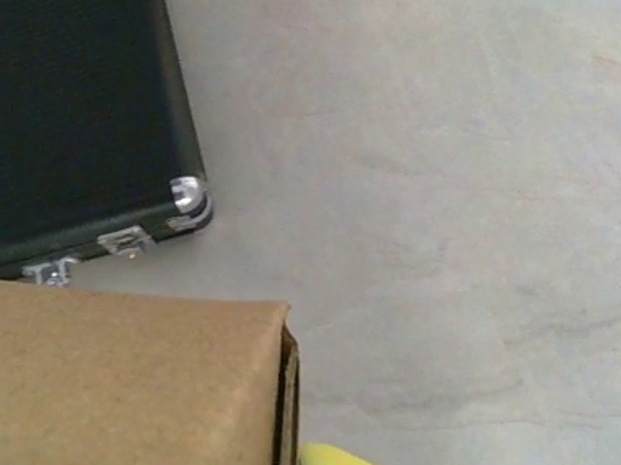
What's the distance from my viewpoint to the point at x=240, y=242?
A. 41.1 centimetres
B. 60.6 centimetres
=> A.
Distance from the point at x=240, y=242 to the point at x=93, y=78?
A. 6.3 centimetres
B. 13.4 centimetres
=> B.
How far is the point at x=42, y=78 away from the point at x=471, y=255?
A. 27.9 centimetres
B. 41.4 centimetres
=> A.
Need depth of the point at x=389, y=4 from the camera.
A. 45.8 centimetres
B. 100.7 centimetres
=> A.
please estimate depth for the point at x=42, y=78
A. 37.6 centimetres
B. 24.7 centimetres
C. 57.3 centimetres
D. 16.2 centimetres
=> A.
How far into the scene is the point at x=93, y=78, counting from the camera?
A. 138.6 centimetres
B. 37.5 centimetres
C. 72.1 centimetres
=> B.
Can you measure the point at x=174, y=258 to the point at x=389, y=4?
A. 23.0 centimetres
B. 12.3 centimetres
=> A.
Depth reading at the point at x=144, y=149?
A. 36.0 centimetres
B. 65.2 centimetres
=> A.
